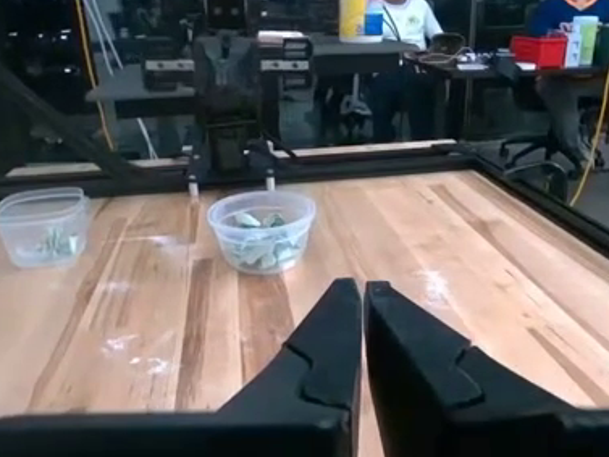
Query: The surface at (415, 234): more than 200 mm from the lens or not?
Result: Yes.
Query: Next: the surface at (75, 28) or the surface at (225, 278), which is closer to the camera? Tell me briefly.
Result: Going with the surface at (225, 278).
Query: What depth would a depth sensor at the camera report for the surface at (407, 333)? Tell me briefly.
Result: The camera is 79 mm from the surface at (407, 333).
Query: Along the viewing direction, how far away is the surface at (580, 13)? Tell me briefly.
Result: 2224 mm or so.
